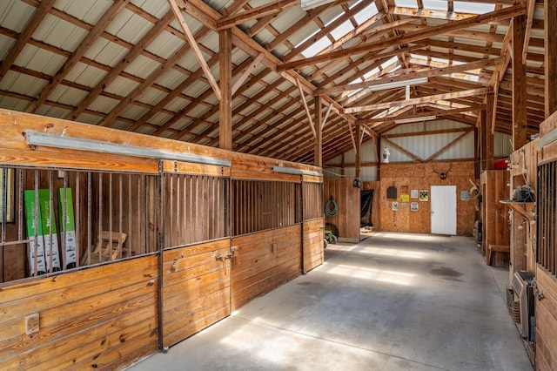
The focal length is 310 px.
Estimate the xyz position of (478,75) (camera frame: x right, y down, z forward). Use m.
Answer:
(4.52, -2.49, 6.93)

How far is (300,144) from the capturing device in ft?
36.1

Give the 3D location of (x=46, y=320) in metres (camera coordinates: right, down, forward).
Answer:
(-1.63, 0.95, 2.14)

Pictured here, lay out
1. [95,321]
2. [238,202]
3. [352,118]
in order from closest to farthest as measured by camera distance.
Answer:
[95,321] < [238,202] < [352,118]

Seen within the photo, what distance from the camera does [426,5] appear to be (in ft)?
16.1

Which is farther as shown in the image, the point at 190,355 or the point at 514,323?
the point at 514,323

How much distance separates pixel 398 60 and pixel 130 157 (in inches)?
274

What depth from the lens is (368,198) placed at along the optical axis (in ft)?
40.2

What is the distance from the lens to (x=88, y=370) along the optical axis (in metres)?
2.39

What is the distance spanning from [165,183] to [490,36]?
5.37 m

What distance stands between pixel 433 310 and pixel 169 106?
5.49m

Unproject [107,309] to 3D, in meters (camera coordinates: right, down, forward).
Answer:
(-1.41, 1.02, 2.53)

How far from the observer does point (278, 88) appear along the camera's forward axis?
6.79 m

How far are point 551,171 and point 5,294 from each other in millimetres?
3827

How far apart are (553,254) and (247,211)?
3.32m

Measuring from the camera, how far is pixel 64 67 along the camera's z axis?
400 centimetres

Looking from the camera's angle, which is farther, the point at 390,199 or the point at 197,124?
the point at 390,199

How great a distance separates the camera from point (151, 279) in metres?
2.91

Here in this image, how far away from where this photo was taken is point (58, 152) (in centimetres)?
223

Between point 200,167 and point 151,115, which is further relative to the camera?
point 151,115

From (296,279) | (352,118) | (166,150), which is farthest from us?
(352,118)

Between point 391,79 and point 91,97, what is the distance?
517cm

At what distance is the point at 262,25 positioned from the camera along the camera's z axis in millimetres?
4406
